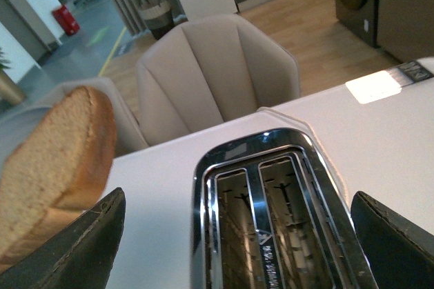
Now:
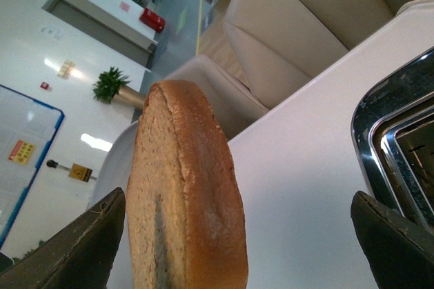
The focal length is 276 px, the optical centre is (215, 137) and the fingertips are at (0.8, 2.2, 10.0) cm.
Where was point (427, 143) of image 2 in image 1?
[233, 188]
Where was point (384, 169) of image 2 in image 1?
[204, 198]
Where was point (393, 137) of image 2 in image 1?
[215, 178]
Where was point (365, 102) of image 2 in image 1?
[208, 153]
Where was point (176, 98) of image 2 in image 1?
[96, 98]
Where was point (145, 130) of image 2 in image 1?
[61, 111]
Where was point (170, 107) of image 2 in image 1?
[92, 102]
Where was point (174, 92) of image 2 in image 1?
[95, 94]
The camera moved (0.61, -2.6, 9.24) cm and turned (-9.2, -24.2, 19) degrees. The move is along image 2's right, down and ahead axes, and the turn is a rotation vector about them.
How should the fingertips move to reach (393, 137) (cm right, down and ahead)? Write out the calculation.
Match in image 1: (215, 178)
Lens distortion: small
Corrected for the turn = (215, 178) rotated by (9.2, 24.2, -19) degrees = (344, 112)
Disparity in x = 344 - 393 = -49 px
Pixels from centre = 344 - 215 = 129 px
Depth = (focal length × move right - pixels from centre × move ahead) / disparity = (276 × 0.61 - 129 × 9.24) / (-49) = (168.36 - 1191.96) / (-49) = -1023.6 / (-49) = 20.9 cm
Right of the camera ≈ 13.7 cm
Down from the camera ≈ 0.0 cm
Offset = (right, down, depth) - fingertips = (13.7, 0.0, 20.9) - (0.8, 2.2, 10.0) = (12.9, -2.2, 10.9) cm
If I closed now, would that point be between the fingertips? no
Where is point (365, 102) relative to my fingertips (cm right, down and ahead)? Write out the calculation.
Match in image 1: (208, 153)
Lens distortion: small
Corrected for the turn = (208, 153) rotated by (9.2, 24.2, -19) degrees = (327, 89)
Disparity in x = 327 - 365 = -38 px
Pixels from centre = 327 - 215 = 112 px
Depth = (focal length × move right - pixels from centre × move ahead) / disparity = (276 × 0.61 - 112 × 9.24) / (-38) = (168.36 - 1034.88) / (-38) = -866.52 / (-38) = 22.8 cm
Right of the camera ≈ 12.6 cm
Down from the camera ≈ -2.9 cm
Offset = (right, down, depth) - fingertips = (12.6, -2.9, 22.8) - (0.8, 2.2, 10.0) = (11.8, -5.1, 12.8) cm
If I closed now, would that point be between the fingertips? no
